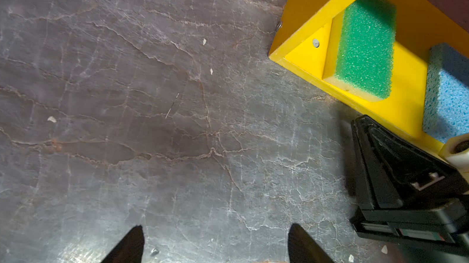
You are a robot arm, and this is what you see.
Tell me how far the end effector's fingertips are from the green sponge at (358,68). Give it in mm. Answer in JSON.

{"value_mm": 211}

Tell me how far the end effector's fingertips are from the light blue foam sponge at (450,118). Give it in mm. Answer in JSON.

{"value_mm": 329}

